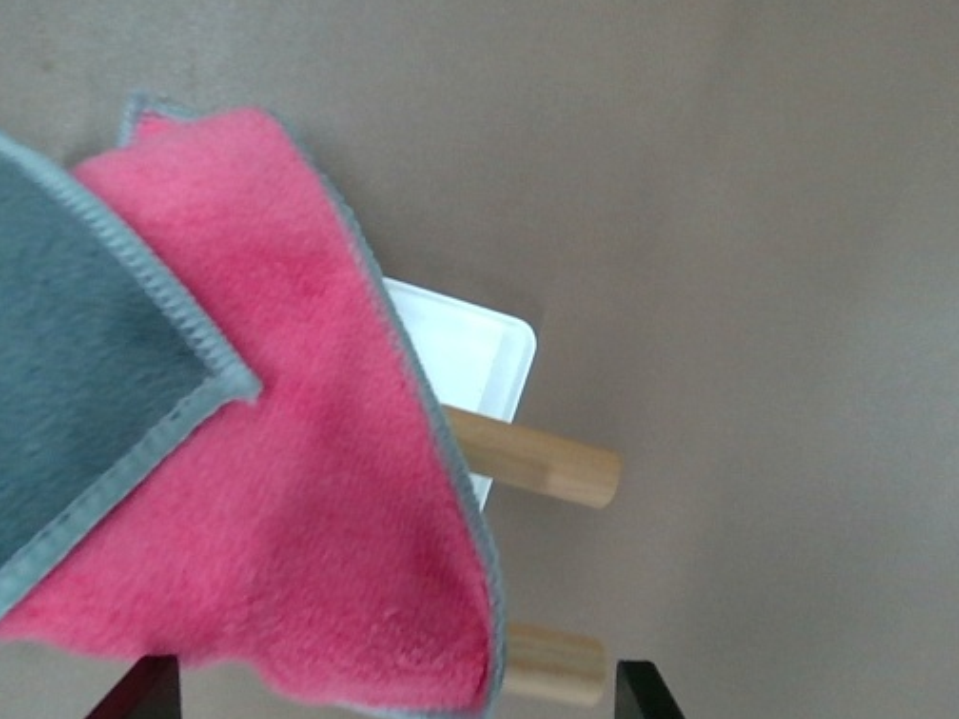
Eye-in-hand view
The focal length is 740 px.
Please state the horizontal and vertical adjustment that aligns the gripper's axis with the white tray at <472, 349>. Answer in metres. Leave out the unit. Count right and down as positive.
0.020, -0.070
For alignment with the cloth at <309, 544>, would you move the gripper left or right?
left
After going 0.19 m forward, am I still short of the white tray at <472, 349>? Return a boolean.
false
